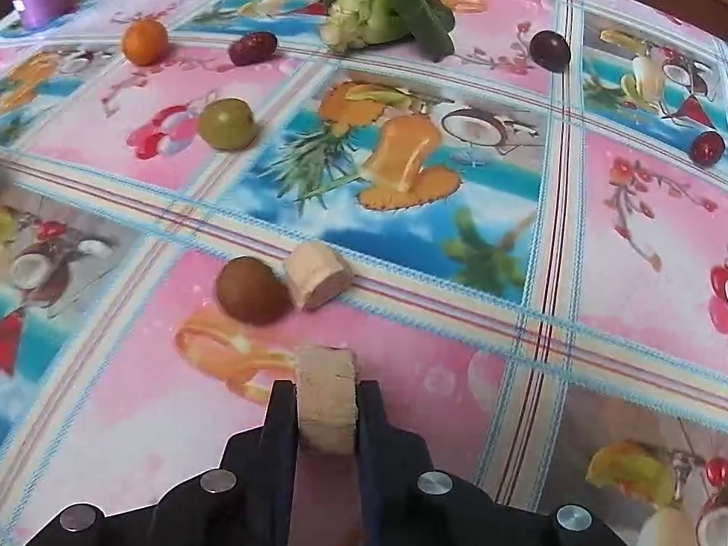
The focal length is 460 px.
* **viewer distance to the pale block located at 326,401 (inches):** 4
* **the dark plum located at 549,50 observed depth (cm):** 23
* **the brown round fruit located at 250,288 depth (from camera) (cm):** 14
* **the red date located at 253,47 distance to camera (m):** 0.24
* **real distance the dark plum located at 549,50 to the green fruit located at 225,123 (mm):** 201
